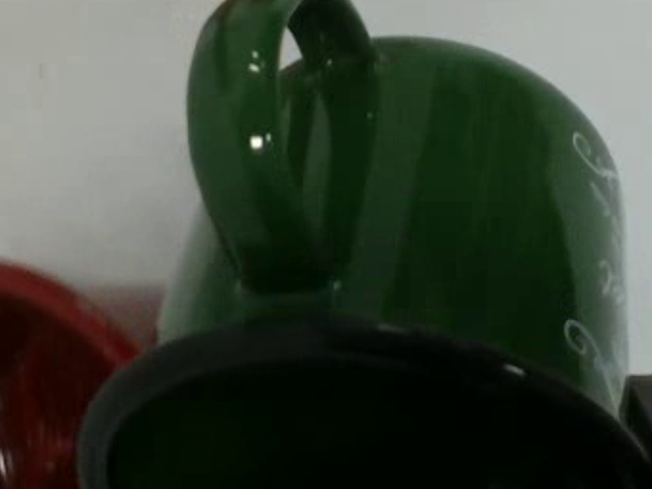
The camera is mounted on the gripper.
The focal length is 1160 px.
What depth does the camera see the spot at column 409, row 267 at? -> approximately 0.149 meters
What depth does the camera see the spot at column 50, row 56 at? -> approximately 0.350 meters
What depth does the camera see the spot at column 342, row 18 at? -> approximately 0.177 meters
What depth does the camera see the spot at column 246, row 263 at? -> approximately 0.141 meters
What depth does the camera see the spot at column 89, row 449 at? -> approximately 0.158 meters
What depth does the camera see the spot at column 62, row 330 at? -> approximately 0.318 meters
